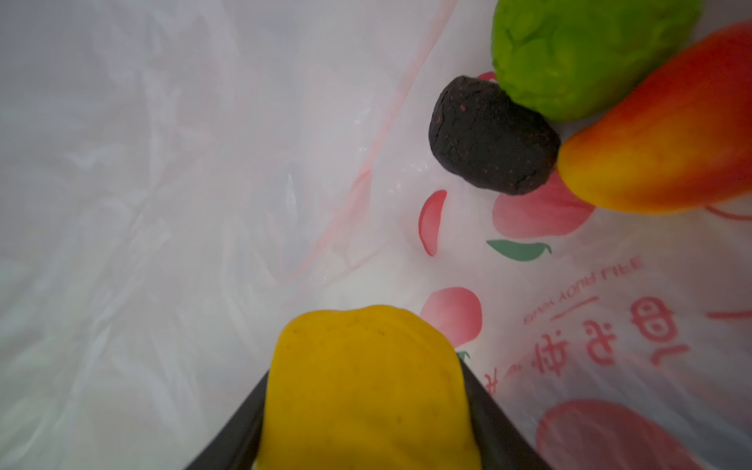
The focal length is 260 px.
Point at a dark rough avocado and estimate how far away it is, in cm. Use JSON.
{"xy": [491, 138], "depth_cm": 14.8}
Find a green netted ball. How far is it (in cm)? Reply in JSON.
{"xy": [577, 52], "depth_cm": 10.2}
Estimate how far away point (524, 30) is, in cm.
10.7
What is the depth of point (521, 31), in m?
0.108
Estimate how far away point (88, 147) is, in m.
0.409
